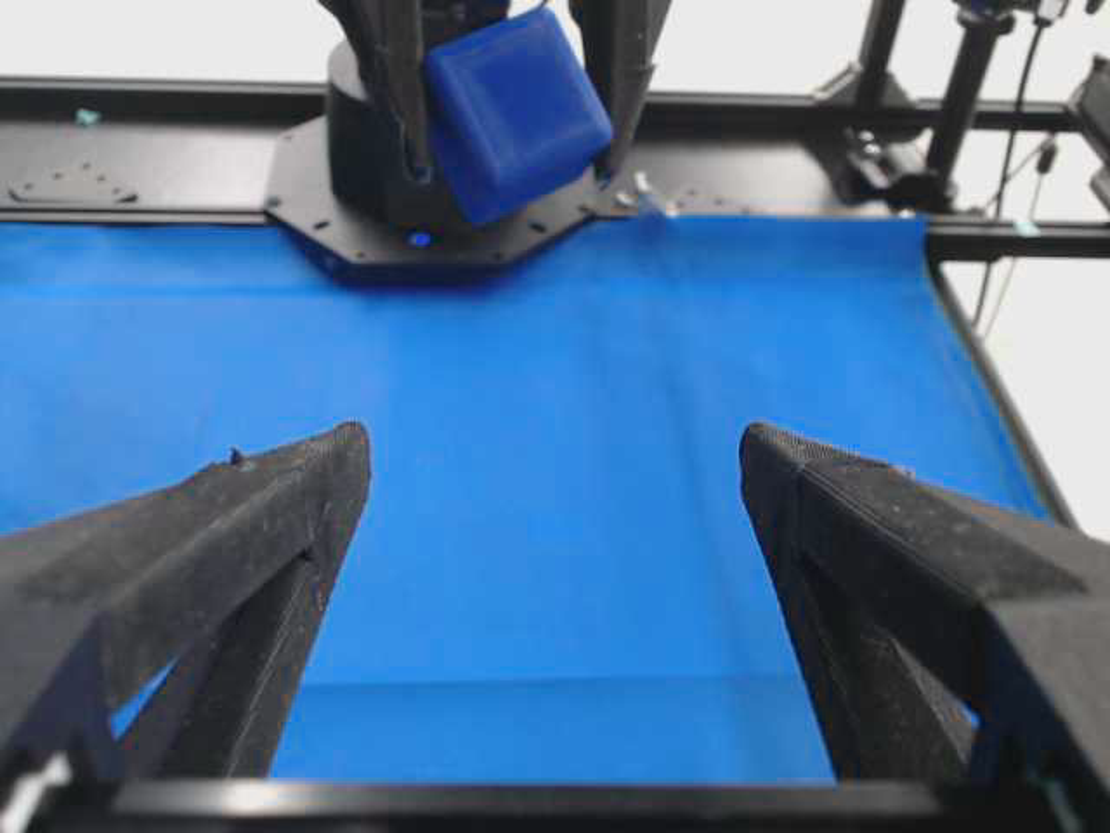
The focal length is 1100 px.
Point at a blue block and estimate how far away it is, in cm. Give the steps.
Pixel: (522, 122)
Edges: (470, 36), (548, 191)
Span in the image = sqrt((548 - 470)**2 + (191 - 36)**2) = 174 px
Actual span ~ 5.6 cm
Distance = focal length * actual span / span in the image = 1100 * 5.6 / 174 = 35.4 cm
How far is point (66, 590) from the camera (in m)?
0.10
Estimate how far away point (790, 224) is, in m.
0.68
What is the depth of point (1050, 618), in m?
0.09
